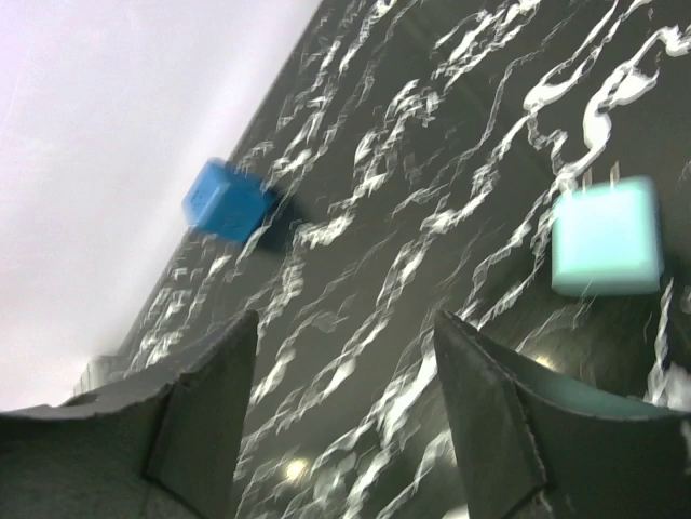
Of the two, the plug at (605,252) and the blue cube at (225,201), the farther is the blue cube.
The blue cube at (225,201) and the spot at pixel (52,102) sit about 25.0 cm from each other.
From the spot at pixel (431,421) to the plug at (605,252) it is 14.3 cm.
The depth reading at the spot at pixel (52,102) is 47.4 cm.
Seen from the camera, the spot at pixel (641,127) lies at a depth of 22.4 cm.
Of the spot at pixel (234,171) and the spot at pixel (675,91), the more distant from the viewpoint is the spot at pixel (234,171).
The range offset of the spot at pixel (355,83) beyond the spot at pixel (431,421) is 14.0 cm.
